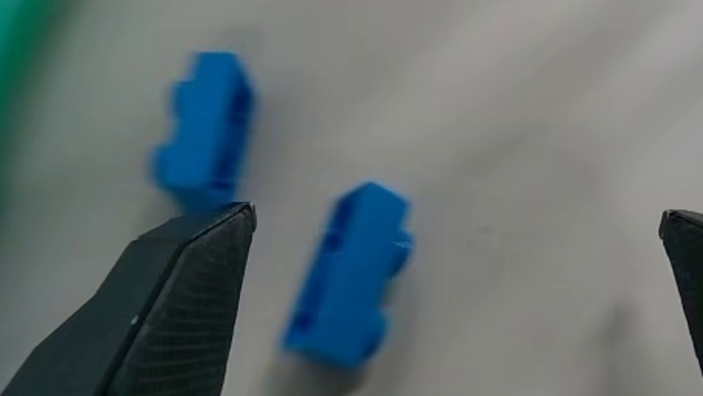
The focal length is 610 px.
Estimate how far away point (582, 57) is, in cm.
14.3
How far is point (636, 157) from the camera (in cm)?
12.8
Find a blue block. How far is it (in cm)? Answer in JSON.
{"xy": [336, 325], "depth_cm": 10.6}
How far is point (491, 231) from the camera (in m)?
0.124
